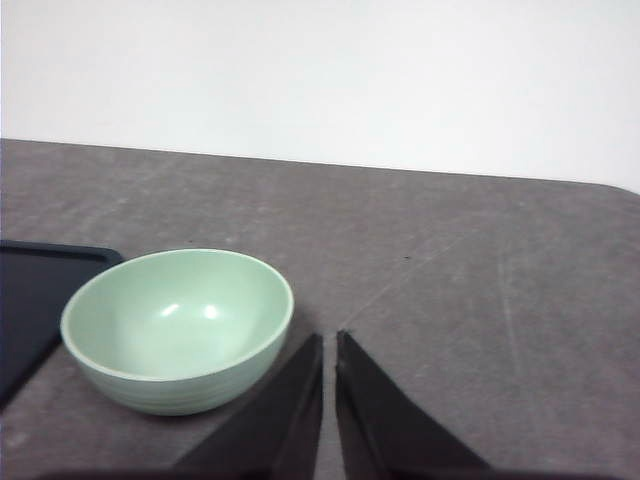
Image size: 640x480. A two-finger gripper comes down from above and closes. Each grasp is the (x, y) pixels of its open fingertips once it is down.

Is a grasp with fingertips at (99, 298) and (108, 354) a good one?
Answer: No

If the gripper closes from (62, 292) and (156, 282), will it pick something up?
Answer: No

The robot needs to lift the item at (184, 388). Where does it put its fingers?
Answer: [[29, 365], [152, 338]]

